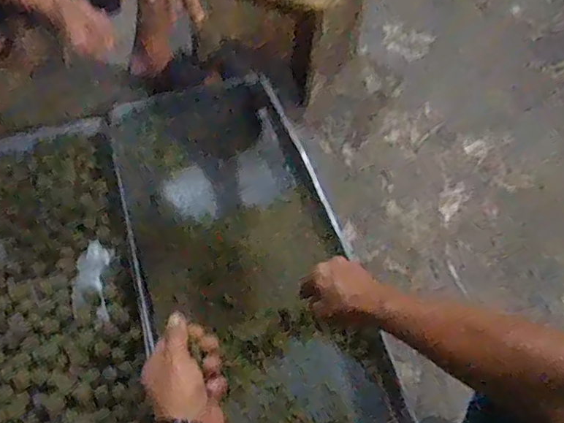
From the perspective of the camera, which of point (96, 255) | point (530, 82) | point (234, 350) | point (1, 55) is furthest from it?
point (530, 82)

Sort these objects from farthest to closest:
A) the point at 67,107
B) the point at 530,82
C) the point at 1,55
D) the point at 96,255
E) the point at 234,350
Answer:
the point at 530,82
the point at 67,107
the point at 1,55
the point at 96,255
the point at 234,350

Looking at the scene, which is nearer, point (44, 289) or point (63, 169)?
point (44, 289)

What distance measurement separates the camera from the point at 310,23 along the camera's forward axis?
1.101 meters

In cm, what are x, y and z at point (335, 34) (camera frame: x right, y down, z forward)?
(10.6, -37.0, 111.6)

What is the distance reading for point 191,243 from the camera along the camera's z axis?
93.8cm

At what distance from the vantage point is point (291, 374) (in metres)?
0.803

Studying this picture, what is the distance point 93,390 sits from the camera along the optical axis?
2.448 ft

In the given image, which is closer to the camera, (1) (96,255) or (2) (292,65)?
(1) (96,255)

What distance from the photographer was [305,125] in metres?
1.129

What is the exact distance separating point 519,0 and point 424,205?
733 millimetres

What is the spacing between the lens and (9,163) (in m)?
0.996

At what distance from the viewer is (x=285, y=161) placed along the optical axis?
3.481 ft

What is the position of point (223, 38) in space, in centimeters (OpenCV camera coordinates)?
(-14.1, -39.4, 118.1)

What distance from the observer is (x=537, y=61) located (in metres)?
1.415

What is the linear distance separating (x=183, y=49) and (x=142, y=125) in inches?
9.31

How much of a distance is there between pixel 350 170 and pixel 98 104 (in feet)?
2.123

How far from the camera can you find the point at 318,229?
0.936 meters

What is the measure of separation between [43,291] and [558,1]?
1.436 meters

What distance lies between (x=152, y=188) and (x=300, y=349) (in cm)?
45.3

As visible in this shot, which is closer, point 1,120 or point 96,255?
point 96,255

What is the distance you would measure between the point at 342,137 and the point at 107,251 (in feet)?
1.862

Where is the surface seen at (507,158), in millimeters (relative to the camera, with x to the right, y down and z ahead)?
(487, -108, 1162)
